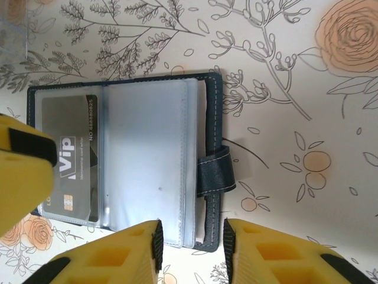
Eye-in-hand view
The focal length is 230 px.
Query: How far is the strap at pixel <216, 172> from where the picture was taken?
Result: Approx. 128 millimetres
Query: What is the lateral distance, with direction, from the gripper tips to the strap at pixel <216, 172>?
Result: Right by 13 millimetres
Query: In this image, is the grey credit card at pixel <71, 160> less than 70 millimetres from the tips of the fingers?
Result: No
